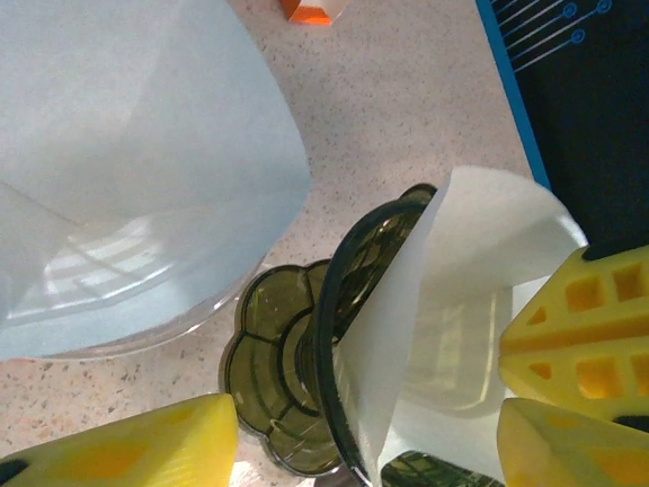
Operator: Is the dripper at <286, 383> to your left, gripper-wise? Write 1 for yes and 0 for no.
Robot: 1
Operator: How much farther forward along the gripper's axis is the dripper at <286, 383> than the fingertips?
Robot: About 0.073 m
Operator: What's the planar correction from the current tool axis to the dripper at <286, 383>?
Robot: 0.034 m left and 0.058 m down
